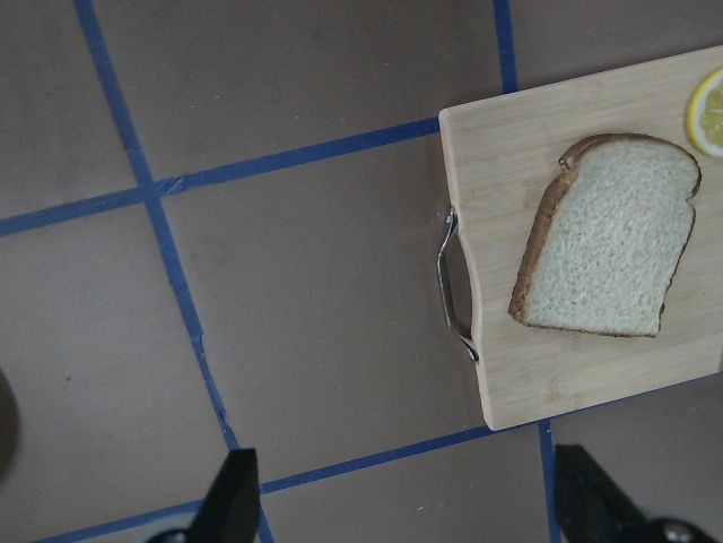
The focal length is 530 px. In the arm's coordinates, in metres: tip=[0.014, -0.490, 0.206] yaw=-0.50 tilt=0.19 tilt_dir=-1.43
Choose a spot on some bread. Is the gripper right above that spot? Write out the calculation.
Bread: pixel (616, 215)
Spot straight below the gripper: (347, 279)
Gap right in the image: about 0.173 m
Gap up in the image: about 0.041 m
Image right, in the arm's axes = (cos(yaw), sin(yaw)) = (cos(-0.50), sin(-0.50)) = (0.878, -0.479)
Image up, in the arm's axes = (-sin(yaw), cos(yaw)) = (0.479, 0.878)
Move = gap right * image right + gap up * image up = 0.173 * (0.878, -0.479) + 0.041 * (0.479, 0.878) = (0.172, -0.047) m
Target = tip + move = (0.014, -0.490) + (0.172, -0.047) = (0.186, -0.537) m
Distance to move = sqrt(0.172^2 + (-0.047)^2) = 0.178 m
Lined up (within 0.02 m)? 0.178 >= 0.02, so no
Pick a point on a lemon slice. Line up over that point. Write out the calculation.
Lemon slice: pixel (706, 104)
Spot straight below the gripper: (347, 279)
Gap right in the image: about 0.230 m
Gap up in the image: about 0.109 m
Image right, in the arm's axes = (cos(yaw), sin(yaw)) = (cos(-0.50), sin(-0.50)) = (0.878, -0.479)
Image up, in the arm's axes = (-sin(yaw), cos(yaw)) = (0.479, 0.878)
Move = gap right * image right + gap up * image up = 0.230 * (0.878, -0.479) + 0.109 * (0.479, 0.878) = (0.254, -0.014) m
Target = tip + move = (0.014, -0.490) + (0.254, -0.014) = (0.268, -0.504) m
Distance to move = sqrt(0.254^2 + (-0.014)^2) = 0.254 m
Lined up already (within 0.02 m)? 0.254 >= 0.02, so no
